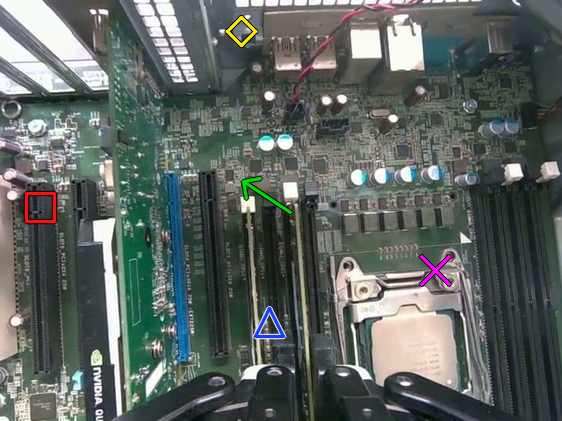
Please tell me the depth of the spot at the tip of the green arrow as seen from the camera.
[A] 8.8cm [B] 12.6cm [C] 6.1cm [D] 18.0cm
D
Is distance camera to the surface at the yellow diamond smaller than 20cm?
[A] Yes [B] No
A
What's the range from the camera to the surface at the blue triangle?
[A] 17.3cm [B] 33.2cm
A
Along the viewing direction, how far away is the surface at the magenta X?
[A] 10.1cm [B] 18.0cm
B
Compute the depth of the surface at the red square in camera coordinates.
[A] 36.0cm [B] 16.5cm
B
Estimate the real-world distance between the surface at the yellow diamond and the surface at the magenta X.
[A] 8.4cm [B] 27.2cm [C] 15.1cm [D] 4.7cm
C
